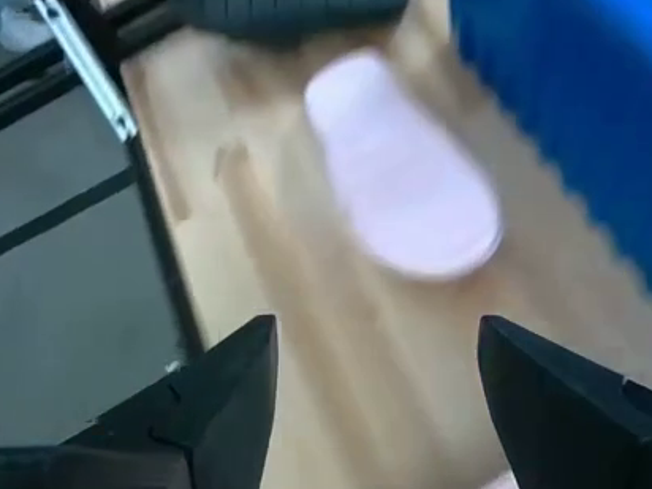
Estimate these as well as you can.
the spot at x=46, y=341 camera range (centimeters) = 148.7
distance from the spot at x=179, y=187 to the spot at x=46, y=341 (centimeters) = 122.7
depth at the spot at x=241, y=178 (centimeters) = 48.8
